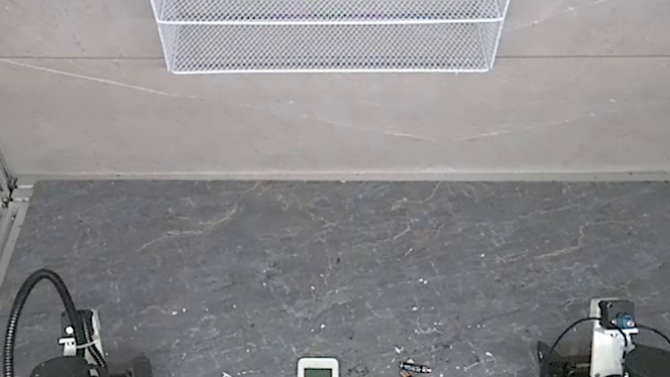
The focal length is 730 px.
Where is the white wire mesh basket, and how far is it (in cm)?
(243, 17), 89.6 cm
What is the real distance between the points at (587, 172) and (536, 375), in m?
0.44
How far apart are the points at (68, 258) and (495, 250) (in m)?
0.66
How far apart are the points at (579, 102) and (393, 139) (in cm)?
29.6
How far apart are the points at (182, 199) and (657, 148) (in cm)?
80.2
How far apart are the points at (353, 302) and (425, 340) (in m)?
0.12
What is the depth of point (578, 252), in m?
1.14
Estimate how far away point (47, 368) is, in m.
0.76
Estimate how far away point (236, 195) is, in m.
1.22
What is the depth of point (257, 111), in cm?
117.0
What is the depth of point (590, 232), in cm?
116.4
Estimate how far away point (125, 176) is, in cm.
126.3
